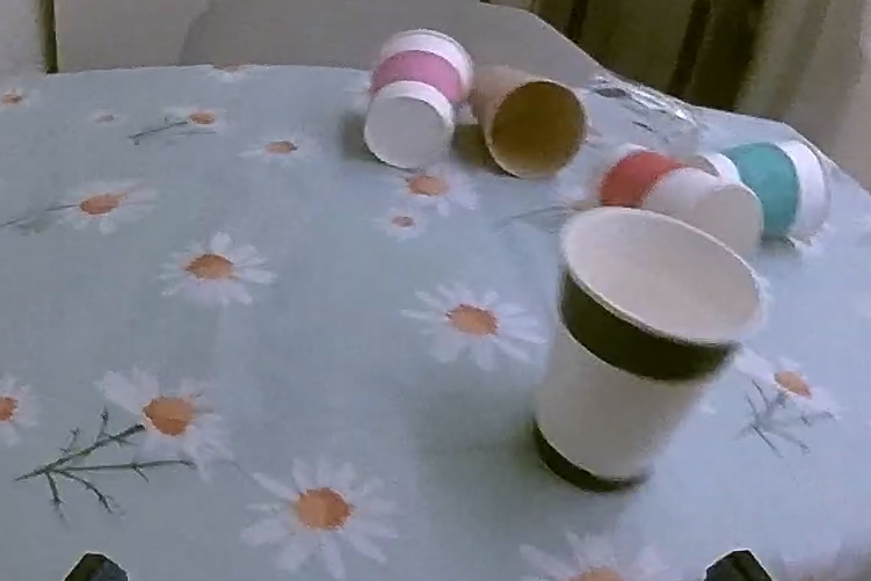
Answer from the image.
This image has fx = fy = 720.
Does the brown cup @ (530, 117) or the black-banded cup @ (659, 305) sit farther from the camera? brown cup
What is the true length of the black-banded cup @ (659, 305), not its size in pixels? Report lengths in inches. 4.1
